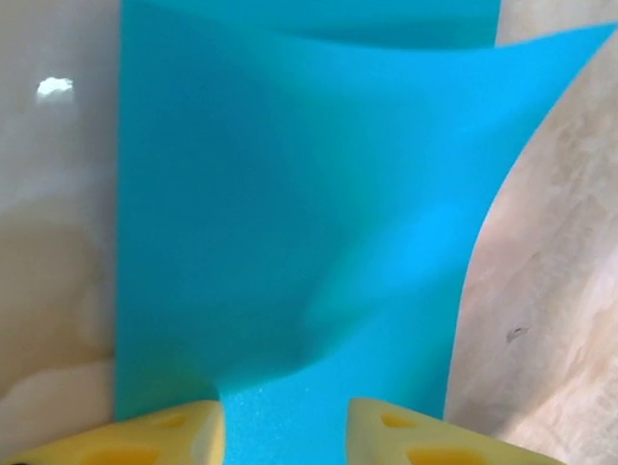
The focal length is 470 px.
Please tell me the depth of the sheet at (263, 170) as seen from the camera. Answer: Roughly 82 millimetres.
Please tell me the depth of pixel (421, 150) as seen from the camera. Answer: Roughly 106 millimetres.
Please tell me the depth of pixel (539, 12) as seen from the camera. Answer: Roughly 117 millimetres.
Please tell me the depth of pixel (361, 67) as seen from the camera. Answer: Roughly 88 millimetres.
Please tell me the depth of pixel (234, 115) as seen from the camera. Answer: Roughly 75 millimetres.
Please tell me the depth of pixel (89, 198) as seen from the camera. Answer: Roughly 64 millimetres.
